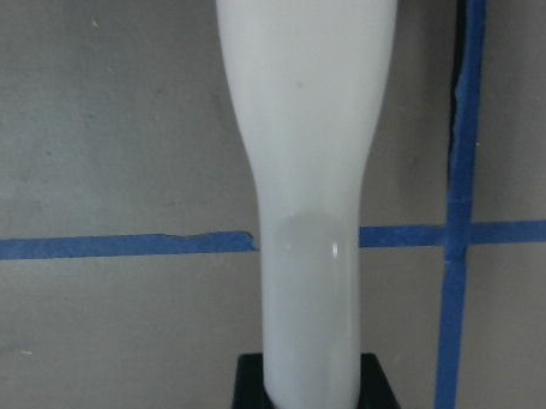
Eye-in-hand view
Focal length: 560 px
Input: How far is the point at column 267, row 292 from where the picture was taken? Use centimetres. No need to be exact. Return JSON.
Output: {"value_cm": 14}
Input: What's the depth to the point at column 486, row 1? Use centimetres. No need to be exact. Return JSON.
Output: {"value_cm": 19}
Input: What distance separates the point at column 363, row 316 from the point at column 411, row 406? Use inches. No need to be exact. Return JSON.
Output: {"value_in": 2}
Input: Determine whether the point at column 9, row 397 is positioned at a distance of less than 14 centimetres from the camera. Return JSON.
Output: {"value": false}
